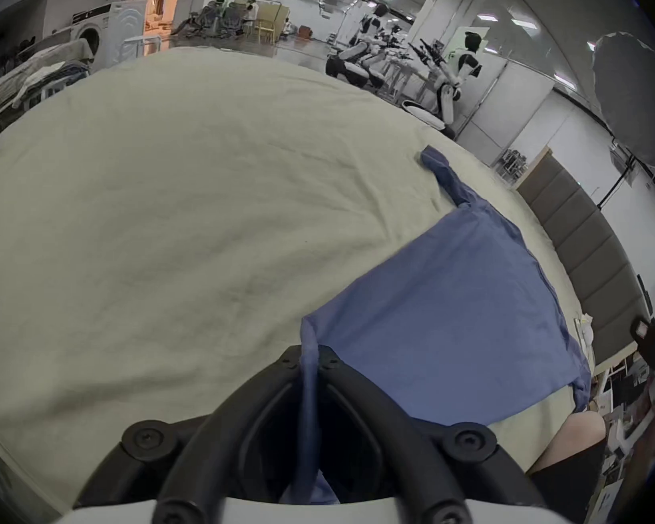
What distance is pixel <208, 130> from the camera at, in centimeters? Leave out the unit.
22
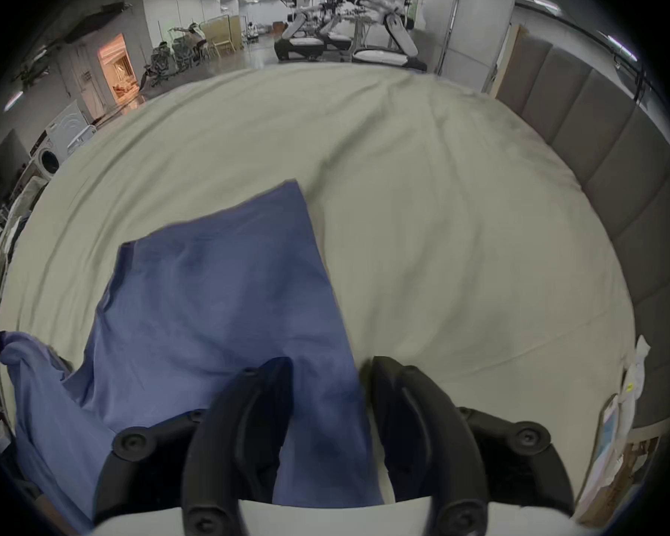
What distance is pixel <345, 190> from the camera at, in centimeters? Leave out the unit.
16
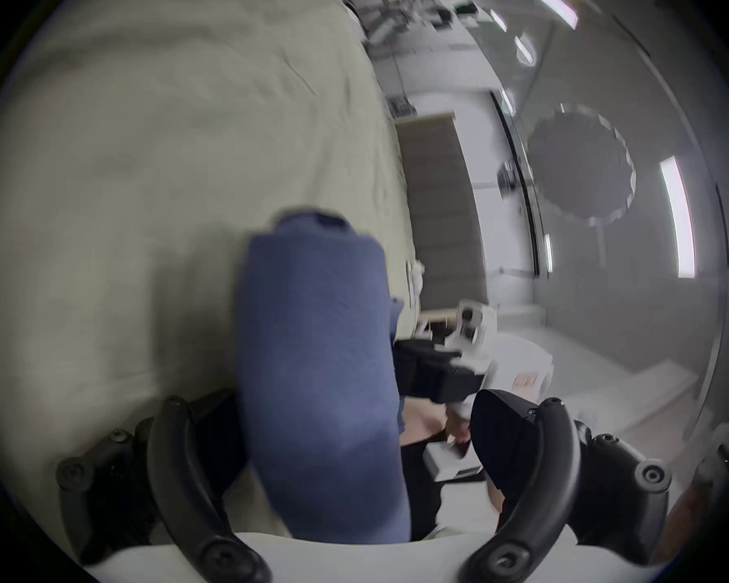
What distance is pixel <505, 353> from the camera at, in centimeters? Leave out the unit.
19
